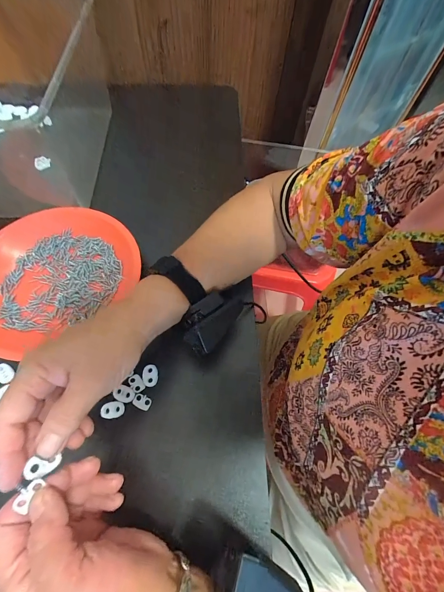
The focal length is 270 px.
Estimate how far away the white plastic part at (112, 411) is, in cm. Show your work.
Edges: (100, 410), (124, 410)
Physical span ~ 2.5 cm
Apparent span = 124 - 100 = 24 px
Distance = focal length * physical span / apparent span = 270 * 2.5 / 24 = 28.1 cm
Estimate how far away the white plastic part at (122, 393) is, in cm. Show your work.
Edges: (115, 390), (133, 399)
Physical span ~ 2.1 cm
Apparent span = sqrt((133 - 115)**2 + (399 - 390)**2) = 20 px
Distance = focal length * physical span / apparent span = 270 * 2.1 / 20 = 28.4 cm
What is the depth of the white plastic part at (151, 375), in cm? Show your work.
Edges: (150, 364), (150, 387)
Physical span ~ 2.5 cm
Apparent span = 387 - 364 = 23 px
Distance = focal length * physical span / apparent span = 270 * 2.5 / 23 = 29.3 cm
